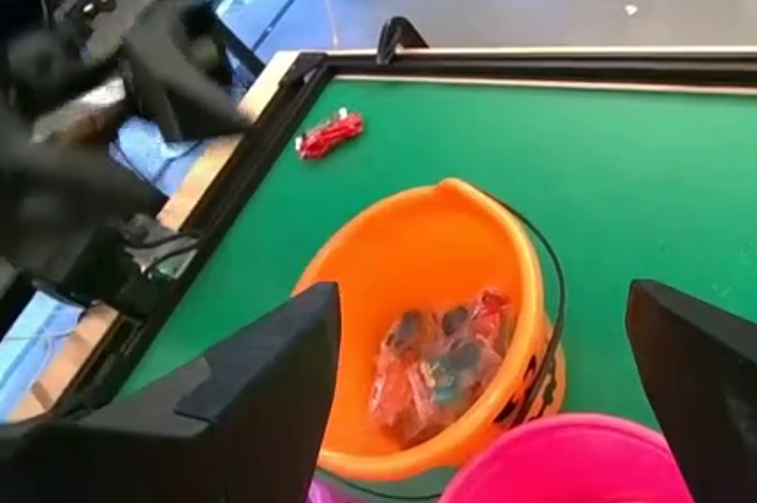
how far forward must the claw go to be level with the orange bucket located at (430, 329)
22.1cm
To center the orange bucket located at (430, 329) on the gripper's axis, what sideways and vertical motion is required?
1.7cm left, 14.6cm down
